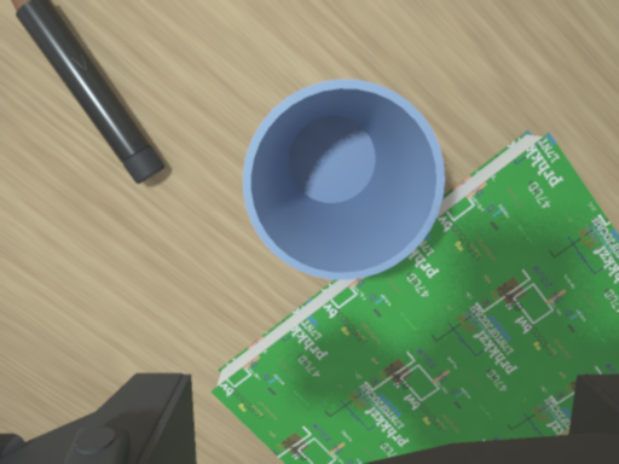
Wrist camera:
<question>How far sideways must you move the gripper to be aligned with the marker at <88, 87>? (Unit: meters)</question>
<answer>0.12 m to the left</answer>
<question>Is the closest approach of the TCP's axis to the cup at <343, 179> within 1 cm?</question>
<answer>nope</answer>
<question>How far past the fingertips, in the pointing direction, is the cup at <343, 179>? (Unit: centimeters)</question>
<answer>17 cm</answer>
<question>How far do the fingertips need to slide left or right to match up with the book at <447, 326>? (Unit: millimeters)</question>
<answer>62 mm to the right</answer>
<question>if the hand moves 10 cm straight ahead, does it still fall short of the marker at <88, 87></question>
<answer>yep</answer>
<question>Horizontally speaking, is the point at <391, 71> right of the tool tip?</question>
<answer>yep</answer>
